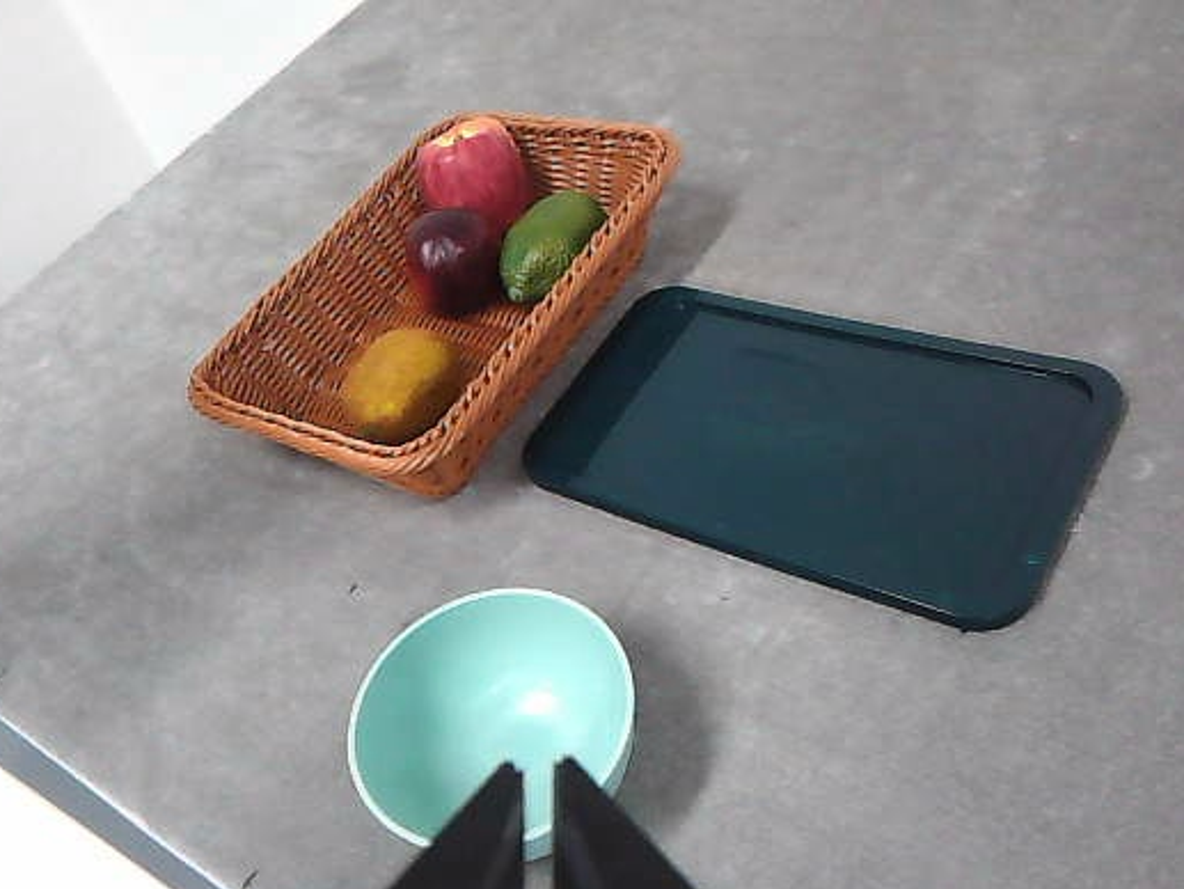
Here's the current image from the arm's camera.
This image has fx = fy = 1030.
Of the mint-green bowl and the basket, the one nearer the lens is the mint-green bowl.
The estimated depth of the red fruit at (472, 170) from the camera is 637 millimetres.
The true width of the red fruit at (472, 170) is 66 millimetres.
